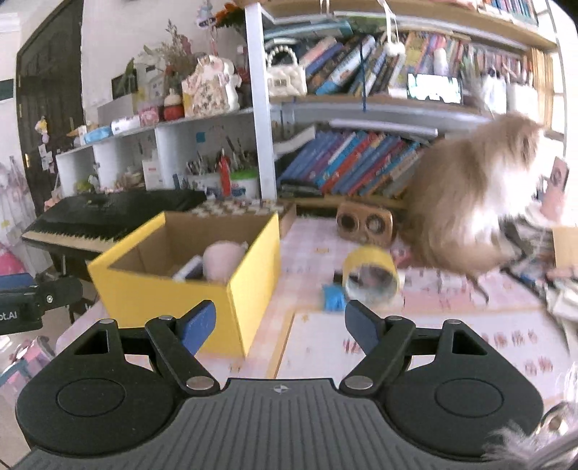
Under 30 centimetres from the camera, the wooden speaker at column 365, row 223?
No
Assess if the yellow tape roll at column 371, row 273 is at a larger distance from the camera than the spot at pixel column 371, row 97.
No
Tell me which of the fluffy cat at column 470, row 203 and the spot at pixel column 330, row 95 is more distant from the lens.
The spot at pixel column 330, row 95
What's the depth to the pink worktop at column 439, row 294? A rough figure will do. Spell it out.
Forty centimetres
What's the z-distance of the spot at pixel column 94, row 308 from the camera? A rough figure will do. Spell it out.
Forty-one centimetres
